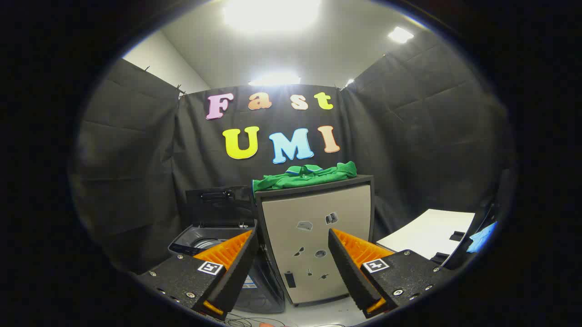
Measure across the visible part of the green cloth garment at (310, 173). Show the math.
True span ~ 37.4 cm
Edges: (252, 182), (355, 167)
Apparent span = sqrt((355 - 252)**2 + (182 - 167)**2) = 104 px
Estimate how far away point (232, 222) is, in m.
0.689
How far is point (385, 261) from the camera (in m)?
0.065
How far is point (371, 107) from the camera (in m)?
1.103
